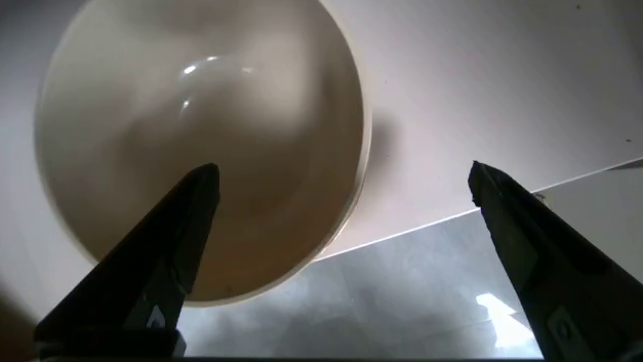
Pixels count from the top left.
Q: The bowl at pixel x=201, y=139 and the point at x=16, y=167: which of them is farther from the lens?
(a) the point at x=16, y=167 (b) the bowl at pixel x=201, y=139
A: (a) the point at x=16, y=167
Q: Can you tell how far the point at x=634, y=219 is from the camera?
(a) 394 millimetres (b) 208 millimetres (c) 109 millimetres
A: (b) 208 millimetres
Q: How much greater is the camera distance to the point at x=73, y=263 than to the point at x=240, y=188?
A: 32 millimetres
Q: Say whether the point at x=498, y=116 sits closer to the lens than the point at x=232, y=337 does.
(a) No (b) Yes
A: (b) Yes
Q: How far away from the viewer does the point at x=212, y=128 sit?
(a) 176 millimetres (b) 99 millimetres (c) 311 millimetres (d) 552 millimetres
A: (a) 176 millimetres
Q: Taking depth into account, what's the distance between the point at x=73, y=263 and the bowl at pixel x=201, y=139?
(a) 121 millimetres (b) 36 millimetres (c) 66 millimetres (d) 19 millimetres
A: (a) 121 millimetres
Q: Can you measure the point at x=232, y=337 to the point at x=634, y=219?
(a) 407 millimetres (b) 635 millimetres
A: (b) 635 millimetres
